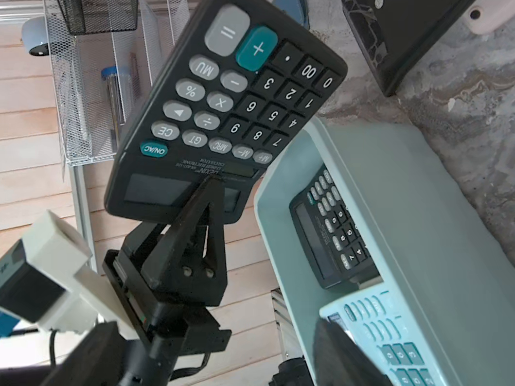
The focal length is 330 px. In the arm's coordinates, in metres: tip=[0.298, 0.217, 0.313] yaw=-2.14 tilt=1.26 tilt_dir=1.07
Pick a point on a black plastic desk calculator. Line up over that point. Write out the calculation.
Black plastic desk calculator: pixel (225, 97)
Spot straight below the gripper: right of the image
Error right in the image ≈ -0.114 m
Error up in the image ≈ 0.023 m
Image right, in the arm's axes = (cos(yaw), sin(yaw)) = (cos(-2.14), sin(-2.14)) = (-0.539, -0.842)
Image up, in the arm's axes = (-sin(yaw), cos(yaw)) = (0.842, -0.539)
Move = error right × image right + error up × image up = -0.114 × (-0.539, -0.842) + 0.023 × (0.842, -0.539) = (0.081, 0.084) m
Target = tip + move = (0.298, 0.217) + (0.081, 0.084) = (0.379, 0.301) m
Length of the move = √(0.081² + 0.084²) = 0.117 m
Lined up before the move (within 0.02 m)? 0.117 ≥ 0.02, so no
